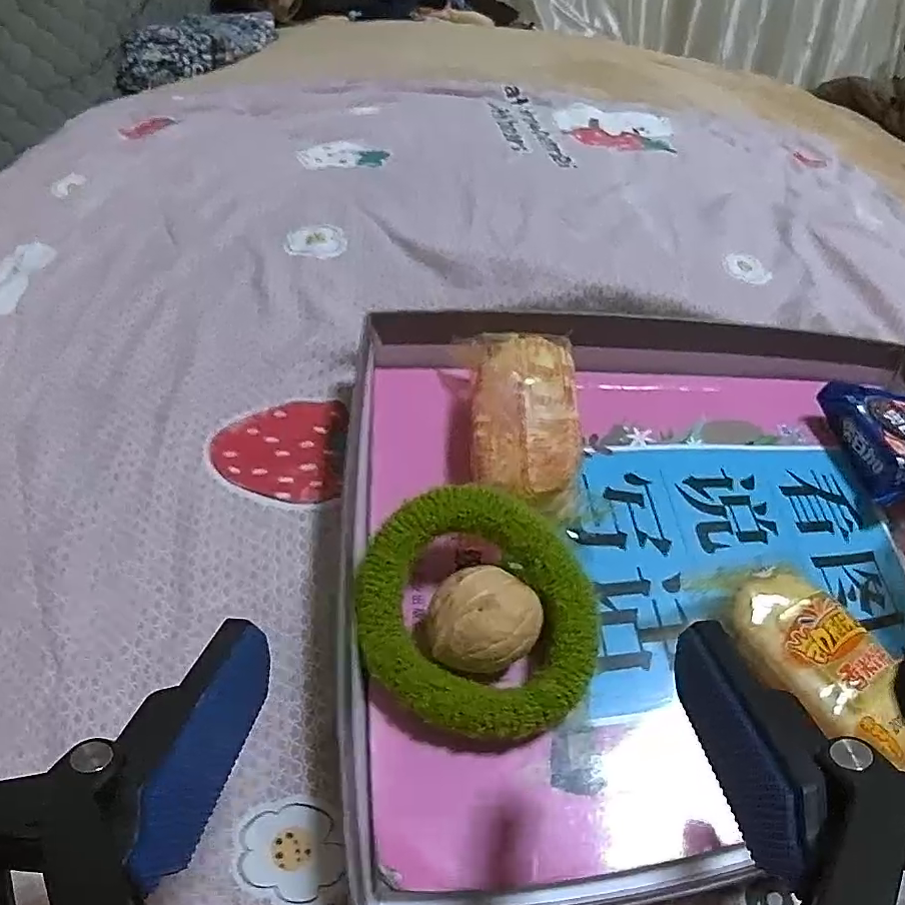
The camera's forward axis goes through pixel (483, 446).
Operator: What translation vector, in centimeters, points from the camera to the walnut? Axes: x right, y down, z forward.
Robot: [0.2, 4.6, 17.3]
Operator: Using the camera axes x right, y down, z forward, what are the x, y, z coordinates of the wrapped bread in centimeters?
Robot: [1.7, -1.6, 22.5]
